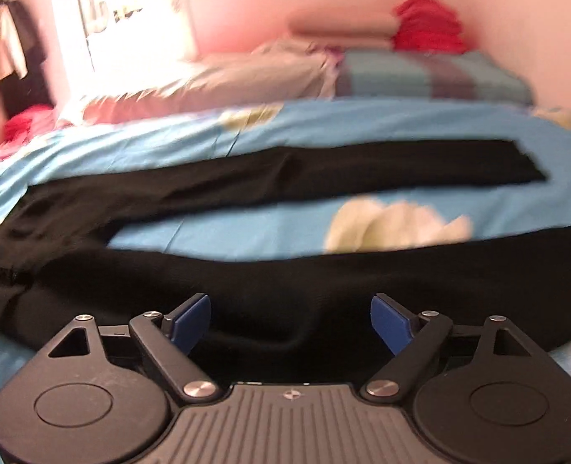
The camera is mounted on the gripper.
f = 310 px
Range to the surface at (420, 48)? Roughly is fine.
about 108 cm
Give me the range from the camera to the surface at (238, 62). Roughly is fine.
about 104 cm
What's the depth to the surface at (170, 371)? Roughly is fine.
about 6 cm
Determine the distance from the surface at (184, 214) to the surface at (420, 48). Roughly is fine.
about 127 cm
What's the camera depth reading for the surface at (184, 214)? Roughly is fine.
about 32 cm
Does the surface at (138, 379) or the surface at (61, 298) sit farther from the camera?
the surface at (61, 298)
